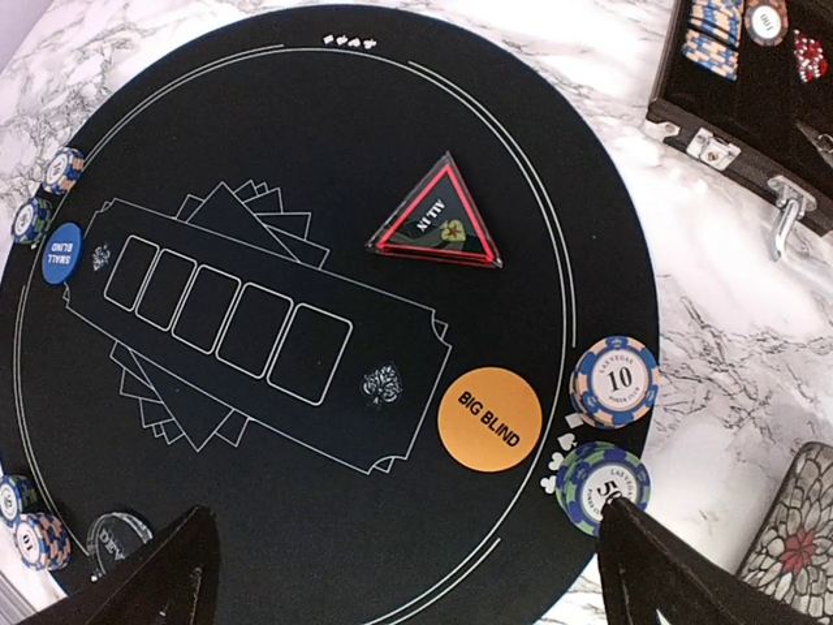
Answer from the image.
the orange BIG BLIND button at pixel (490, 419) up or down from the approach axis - Down.
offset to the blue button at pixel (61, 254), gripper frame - 10.2 inches to the left, 0.3 inches up and 7.8 inches forward.
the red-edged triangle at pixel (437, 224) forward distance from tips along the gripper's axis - 6.3 inches.
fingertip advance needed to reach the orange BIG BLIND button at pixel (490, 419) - 3.8 inches.
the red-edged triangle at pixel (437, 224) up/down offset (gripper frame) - 1.1 inches up.
